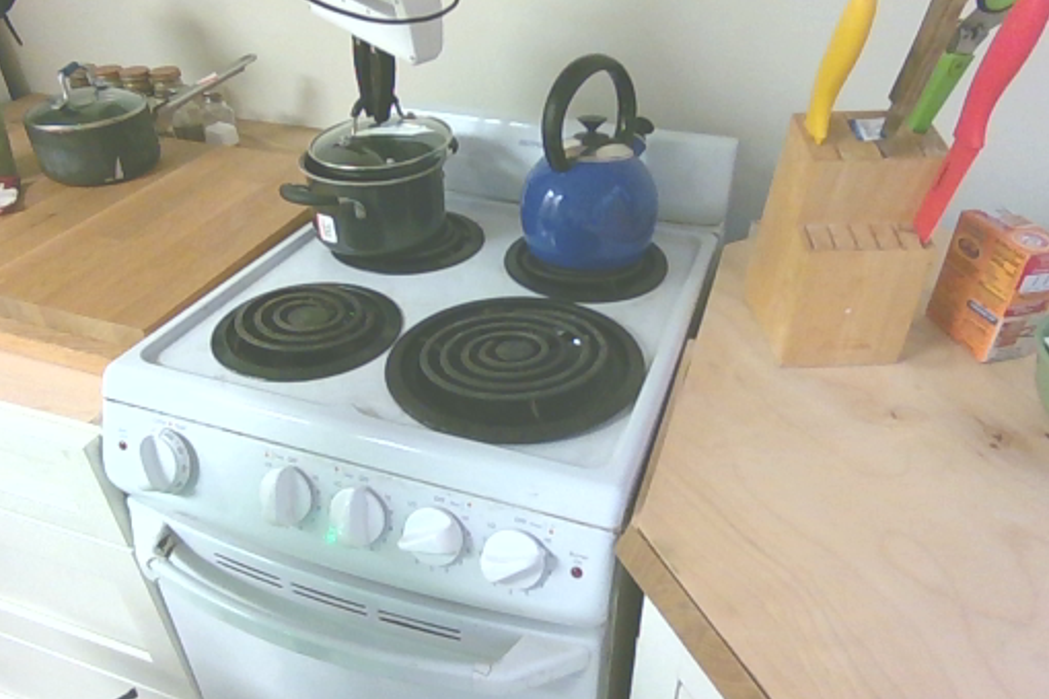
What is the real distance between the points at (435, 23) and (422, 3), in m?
0.023
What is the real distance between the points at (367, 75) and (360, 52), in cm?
2.4
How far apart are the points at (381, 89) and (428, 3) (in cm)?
13.5
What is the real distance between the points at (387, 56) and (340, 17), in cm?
6.6
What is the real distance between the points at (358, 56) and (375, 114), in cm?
6.3
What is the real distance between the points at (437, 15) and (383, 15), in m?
0.057
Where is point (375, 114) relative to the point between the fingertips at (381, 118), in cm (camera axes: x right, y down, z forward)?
-0.4, 0.0, -1.6
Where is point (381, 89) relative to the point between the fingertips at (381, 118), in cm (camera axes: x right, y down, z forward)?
0.6, -2.0, -4.0
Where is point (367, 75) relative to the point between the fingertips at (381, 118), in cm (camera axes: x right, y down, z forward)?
-0.9, -3.6, -3.9
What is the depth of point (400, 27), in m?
0.776
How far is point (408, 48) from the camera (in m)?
0.779
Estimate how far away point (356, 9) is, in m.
0.817
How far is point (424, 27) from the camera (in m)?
0.767
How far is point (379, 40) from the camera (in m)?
0.811
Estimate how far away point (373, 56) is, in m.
0.845
